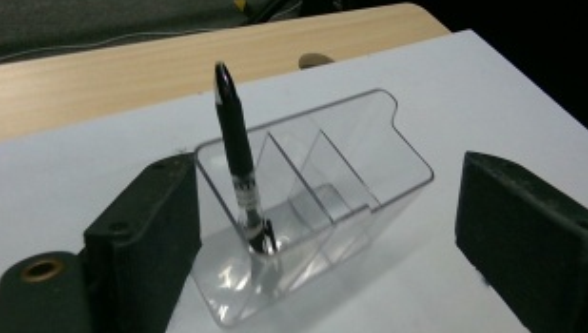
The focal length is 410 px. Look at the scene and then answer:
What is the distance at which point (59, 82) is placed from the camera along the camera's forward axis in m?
0.34

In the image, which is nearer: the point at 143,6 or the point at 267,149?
the point at 267,149

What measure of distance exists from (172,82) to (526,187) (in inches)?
13.62

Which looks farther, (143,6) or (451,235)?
(143,6)

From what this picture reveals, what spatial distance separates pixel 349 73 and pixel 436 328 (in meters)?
0.25

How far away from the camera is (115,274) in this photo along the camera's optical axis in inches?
2.56

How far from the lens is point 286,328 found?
9.87 inches

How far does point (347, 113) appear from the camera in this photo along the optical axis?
24.0 centimetres

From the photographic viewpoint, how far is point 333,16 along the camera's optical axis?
0.52 m

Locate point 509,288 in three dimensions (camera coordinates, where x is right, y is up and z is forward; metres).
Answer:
(0.043, -0.025, 0.084)

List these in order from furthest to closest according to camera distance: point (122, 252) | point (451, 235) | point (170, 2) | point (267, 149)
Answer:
point (170, 2) > point (451, 235) > point (267, 149) > point (122, 252)

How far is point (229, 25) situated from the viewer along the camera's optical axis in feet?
5.09

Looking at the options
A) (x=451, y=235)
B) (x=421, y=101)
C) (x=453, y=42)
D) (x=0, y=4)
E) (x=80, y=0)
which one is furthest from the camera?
(x=80, y=0)

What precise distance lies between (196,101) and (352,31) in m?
0.26

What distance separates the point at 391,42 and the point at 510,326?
13.96 inches

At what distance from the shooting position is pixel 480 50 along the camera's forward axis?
20.51 inches

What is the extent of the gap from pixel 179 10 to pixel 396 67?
4.260ft

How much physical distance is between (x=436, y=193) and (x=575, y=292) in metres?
0.29

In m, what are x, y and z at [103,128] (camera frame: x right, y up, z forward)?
(-0.140, 0.028, 0.301)

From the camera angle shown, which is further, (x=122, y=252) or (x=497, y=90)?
(x=497, y=90)

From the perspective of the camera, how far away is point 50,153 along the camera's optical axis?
277 mm

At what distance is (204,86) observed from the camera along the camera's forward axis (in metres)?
0.39

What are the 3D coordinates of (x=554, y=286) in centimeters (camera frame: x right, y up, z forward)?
(4.5, -2.1, 7.2)
